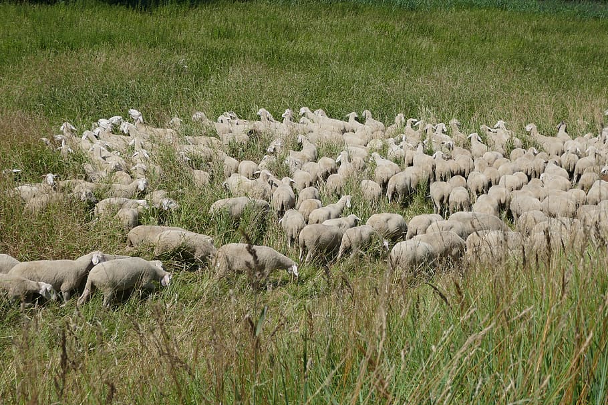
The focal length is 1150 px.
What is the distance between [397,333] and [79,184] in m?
7.45

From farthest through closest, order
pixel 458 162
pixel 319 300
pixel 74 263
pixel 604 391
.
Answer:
pixel 458 162, pixel 74 263, pixel 319 300, pixel 604 391

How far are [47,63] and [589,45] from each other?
19.4 meters

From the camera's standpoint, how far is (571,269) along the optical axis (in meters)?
4.16

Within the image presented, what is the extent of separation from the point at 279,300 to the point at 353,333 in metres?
4.62

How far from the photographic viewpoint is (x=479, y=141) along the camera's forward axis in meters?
17.9

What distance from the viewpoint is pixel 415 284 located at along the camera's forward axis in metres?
9.48

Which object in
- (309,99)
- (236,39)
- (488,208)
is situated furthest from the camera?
(236,39)

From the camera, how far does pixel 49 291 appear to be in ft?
27.8

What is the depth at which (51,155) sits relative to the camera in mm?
14125

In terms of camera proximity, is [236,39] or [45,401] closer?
[45,401]

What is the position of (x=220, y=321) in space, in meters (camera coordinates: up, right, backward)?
(-0.66, -0.46, -6.29)

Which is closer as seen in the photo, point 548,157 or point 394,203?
point 394,203

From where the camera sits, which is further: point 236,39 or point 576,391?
point 236,39

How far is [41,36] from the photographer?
2533 cm

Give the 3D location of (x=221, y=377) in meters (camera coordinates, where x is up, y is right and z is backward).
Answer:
(-0.67, -0.32, -4.39)

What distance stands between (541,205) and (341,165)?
10.3 ft

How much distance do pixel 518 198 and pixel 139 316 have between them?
18.8 feet

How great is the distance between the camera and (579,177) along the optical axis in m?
16.0

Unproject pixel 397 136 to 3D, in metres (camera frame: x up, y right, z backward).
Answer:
(1.03, 1.46, -17.83)

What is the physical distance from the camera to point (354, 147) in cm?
1645

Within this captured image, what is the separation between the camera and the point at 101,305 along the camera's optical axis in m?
8.66

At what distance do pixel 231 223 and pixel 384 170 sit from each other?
3046mm
